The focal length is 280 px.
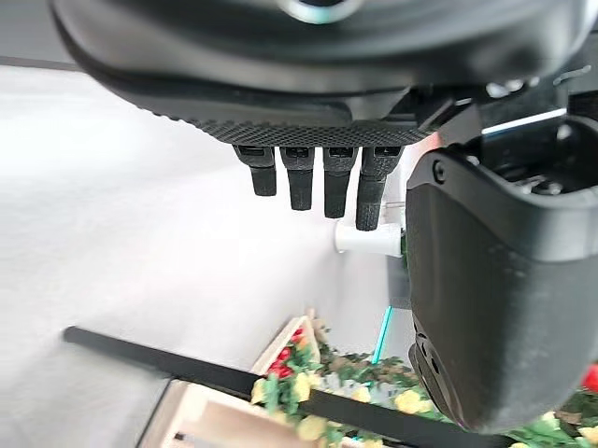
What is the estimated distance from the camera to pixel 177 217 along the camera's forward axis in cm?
78.8

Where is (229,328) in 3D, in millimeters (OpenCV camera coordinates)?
(-286, 322, 965)

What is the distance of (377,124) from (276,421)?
1.256 ft

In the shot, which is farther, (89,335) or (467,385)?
(89,335)

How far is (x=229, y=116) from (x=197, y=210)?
0.862 metres

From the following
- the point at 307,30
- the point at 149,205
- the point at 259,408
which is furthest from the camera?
the point at 149,205

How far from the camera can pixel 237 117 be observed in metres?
0.059

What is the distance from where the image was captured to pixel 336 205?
0.171m

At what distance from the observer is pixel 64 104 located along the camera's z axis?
1.808 ft

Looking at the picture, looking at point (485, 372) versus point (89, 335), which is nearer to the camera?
point (485, 372)

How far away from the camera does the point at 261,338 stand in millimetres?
1130

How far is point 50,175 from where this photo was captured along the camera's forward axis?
1.749ft

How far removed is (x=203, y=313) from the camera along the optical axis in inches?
33.82

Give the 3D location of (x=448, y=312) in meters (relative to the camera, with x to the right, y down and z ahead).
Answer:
(0.033, 0.019, 0.070)

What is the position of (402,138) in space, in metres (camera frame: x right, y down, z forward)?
(0.023, -0.025, 0.074)

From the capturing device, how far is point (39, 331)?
0.506 meters

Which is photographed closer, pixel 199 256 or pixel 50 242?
pixel 50 242

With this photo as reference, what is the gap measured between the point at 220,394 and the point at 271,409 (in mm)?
69

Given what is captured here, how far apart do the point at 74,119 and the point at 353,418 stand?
0.732 meters

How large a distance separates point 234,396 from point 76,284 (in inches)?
16.99

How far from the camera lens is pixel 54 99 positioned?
0.536 metres

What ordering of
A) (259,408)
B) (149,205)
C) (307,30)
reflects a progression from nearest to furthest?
(307,30) < (259,408) < (149,205)

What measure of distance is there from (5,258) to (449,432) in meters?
0.704
